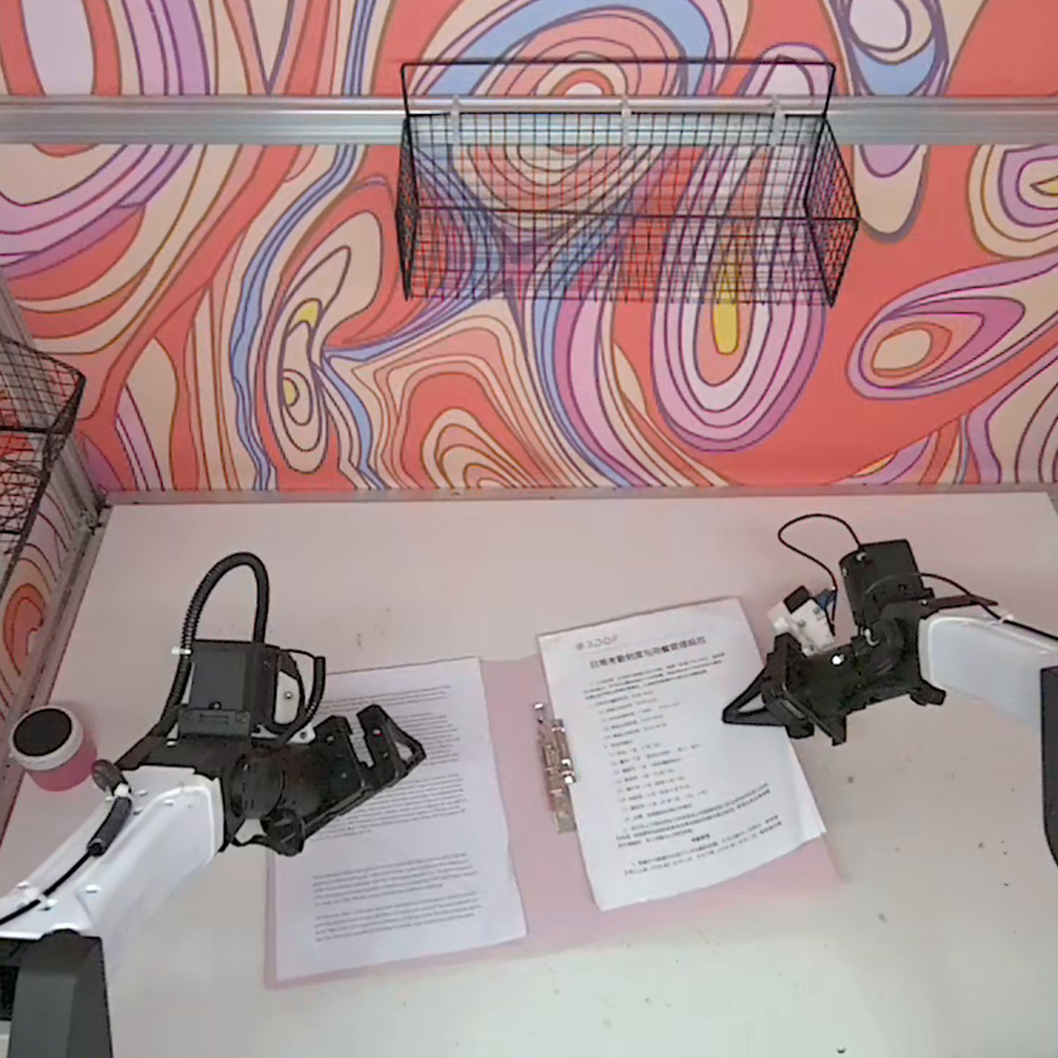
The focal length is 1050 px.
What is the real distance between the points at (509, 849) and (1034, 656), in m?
0.479
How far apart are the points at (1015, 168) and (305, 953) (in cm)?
97.2
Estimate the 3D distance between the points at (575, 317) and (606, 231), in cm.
10.0
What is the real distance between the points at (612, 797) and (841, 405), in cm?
54.2
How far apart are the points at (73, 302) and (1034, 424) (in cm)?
107.7
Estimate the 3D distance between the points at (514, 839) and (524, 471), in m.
0.487
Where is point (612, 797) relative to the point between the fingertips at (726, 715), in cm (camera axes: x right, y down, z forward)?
-11.1, 7.4, -2.8
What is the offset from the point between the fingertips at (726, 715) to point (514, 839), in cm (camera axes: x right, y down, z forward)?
-20.2, 10.5, -6.1
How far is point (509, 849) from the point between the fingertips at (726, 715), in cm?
24.4
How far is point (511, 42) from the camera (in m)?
0.907
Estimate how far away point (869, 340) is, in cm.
113.8
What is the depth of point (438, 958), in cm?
88.8
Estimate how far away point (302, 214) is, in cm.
102.0
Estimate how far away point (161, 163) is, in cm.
97.1
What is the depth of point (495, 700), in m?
1.036
